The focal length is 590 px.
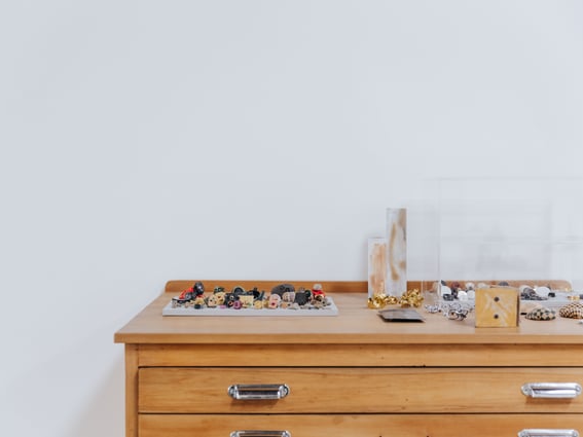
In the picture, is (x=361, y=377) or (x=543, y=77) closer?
(x=361, y=377)

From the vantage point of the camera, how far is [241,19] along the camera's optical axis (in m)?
1.94

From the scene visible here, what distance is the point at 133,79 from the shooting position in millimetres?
1930

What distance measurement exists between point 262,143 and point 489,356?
967 millimetres

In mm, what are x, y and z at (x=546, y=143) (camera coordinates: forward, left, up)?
(1958, -835, 246)

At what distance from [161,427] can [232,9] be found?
1302mm

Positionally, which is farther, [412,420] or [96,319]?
[96,319]

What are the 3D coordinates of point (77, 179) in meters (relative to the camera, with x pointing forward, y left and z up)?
(1.93, 0.70, 0.13)

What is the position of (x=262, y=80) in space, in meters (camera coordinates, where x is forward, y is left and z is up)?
(1.94, 0.09, 0.45)

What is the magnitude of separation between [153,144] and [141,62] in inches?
10.7

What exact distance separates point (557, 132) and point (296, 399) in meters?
1.26

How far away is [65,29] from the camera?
6.33 feet

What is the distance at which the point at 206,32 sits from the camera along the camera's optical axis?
1.93 metres

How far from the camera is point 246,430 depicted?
1361mm

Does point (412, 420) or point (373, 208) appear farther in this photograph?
point (373, 208)

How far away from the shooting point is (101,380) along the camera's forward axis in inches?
76.1

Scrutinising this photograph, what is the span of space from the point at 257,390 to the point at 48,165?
107cm

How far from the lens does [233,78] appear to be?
6.35ft

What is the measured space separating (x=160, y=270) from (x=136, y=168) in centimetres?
35

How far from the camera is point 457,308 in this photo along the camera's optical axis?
155cm

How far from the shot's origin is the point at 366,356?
4.49 feet
